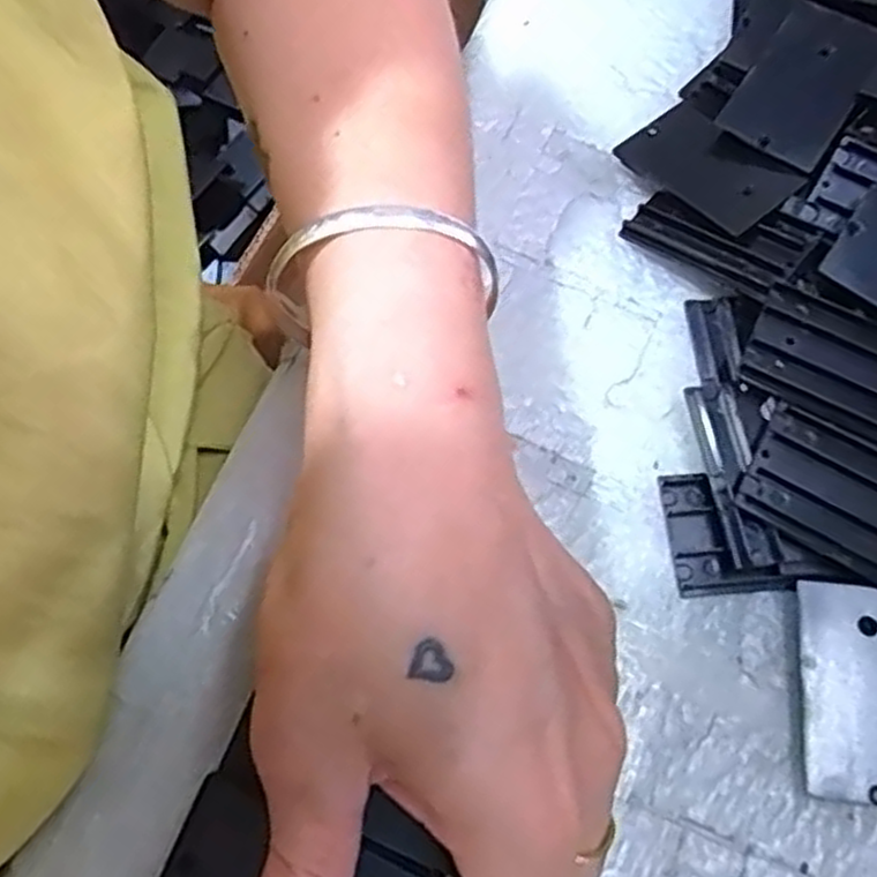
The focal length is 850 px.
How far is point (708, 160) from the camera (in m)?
0.291
